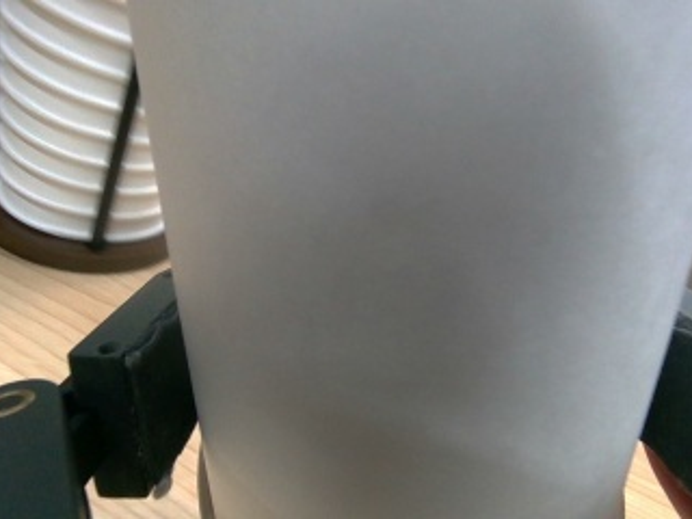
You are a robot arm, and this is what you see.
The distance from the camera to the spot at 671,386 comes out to 70 mm.
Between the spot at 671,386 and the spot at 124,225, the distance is 234 mm.
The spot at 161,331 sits 71 mm from the camera.
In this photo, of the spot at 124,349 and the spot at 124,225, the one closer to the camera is the spot at 124,349.
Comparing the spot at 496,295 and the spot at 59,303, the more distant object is the spot at 59,303.
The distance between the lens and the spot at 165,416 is 70 mm.
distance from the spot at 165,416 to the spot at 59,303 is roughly 174 mm
